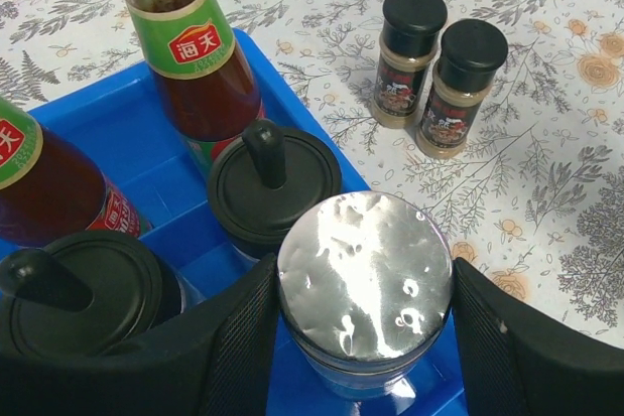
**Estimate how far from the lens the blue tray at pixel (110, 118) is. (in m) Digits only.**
0.261

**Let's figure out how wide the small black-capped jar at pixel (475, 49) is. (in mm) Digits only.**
35

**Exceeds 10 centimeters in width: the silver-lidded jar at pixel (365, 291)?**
nope

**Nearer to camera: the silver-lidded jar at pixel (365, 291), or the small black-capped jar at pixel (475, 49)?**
silver-lidded jar

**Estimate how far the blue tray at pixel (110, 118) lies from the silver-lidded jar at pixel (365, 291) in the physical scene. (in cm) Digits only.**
22.5

